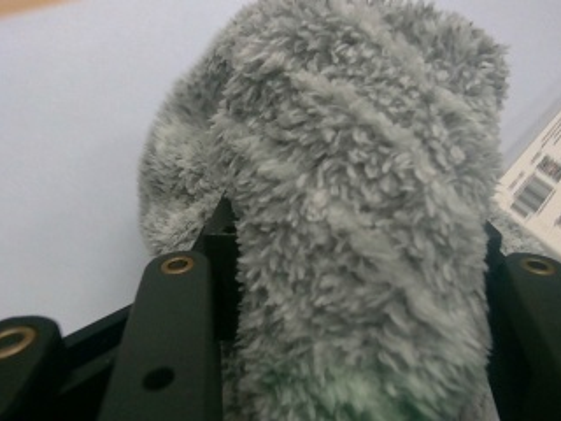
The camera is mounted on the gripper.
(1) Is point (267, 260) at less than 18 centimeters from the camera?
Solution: yep
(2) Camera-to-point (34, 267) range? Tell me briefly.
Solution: About 18.8 centimeters from the camera.
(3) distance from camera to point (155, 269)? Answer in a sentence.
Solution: The depth is 7.7 centimeters.
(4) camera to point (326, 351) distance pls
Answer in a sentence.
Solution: That's 7.1 centimeters.
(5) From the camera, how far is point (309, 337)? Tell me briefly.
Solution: Estimated at 7.3 centimeters.
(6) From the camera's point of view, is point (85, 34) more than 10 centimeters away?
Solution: yep
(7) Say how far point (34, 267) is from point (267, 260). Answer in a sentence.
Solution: It's about 15.8 centimeters.
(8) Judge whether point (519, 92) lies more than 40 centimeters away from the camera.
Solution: nope
